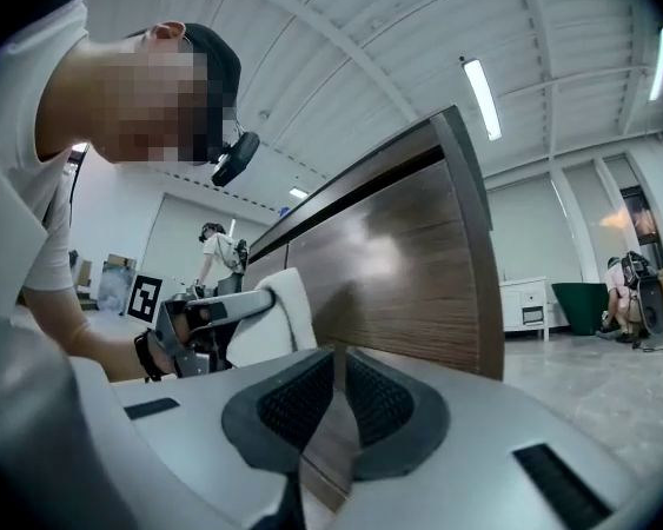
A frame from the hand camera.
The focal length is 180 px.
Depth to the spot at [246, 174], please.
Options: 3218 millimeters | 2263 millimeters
3218 millimeters
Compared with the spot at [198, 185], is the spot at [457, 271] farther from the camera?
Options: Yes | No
No
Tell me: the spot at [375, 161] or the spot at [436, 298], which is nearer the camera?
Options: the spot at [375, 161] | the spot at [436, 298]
the spot at [436, 298]
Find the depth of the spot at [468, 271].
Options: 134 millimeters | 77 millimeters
134 millimeters
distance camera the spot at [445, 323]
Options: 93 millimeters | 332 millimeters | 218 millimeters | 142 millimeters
142 millimeters
